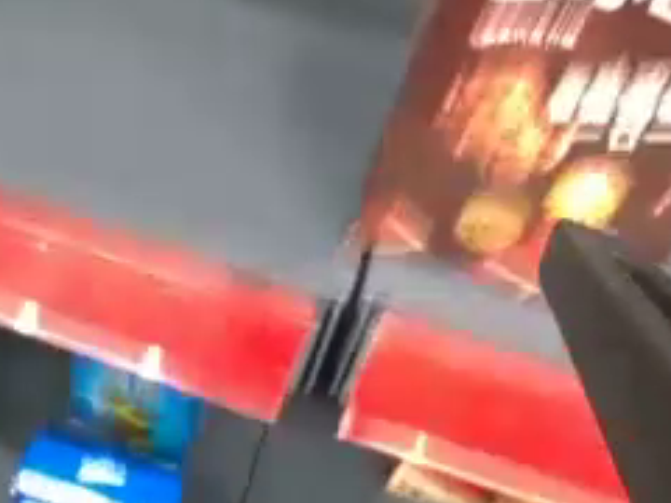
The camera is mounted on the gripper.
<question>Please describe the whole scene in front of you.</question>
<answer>You are looking at a tilted, blurry view of grey shelving with bright red strips along its front edge. A dark reddish-brown printed package is at the upper right, next to a dark gripper finger. Below the red strip on the left, there are blue packages in a darker space.</answer>
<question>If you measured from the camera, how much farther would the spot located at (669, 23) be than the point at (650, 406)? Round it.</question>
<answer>14cm</answer>
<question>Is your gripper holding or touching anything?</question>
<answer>The gripper's dark finger overlaps the reddish-brown package at the right, but the blur makes it unclear whether it is actually gripping it.</answer>
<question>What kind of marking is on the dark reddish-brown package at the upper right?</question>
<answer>Pale lettering and yellowish round pictures</answer>
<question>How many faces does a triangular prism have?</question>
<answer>A triangular prism has five faces: two triangles and three quadrilaterals.</answer>
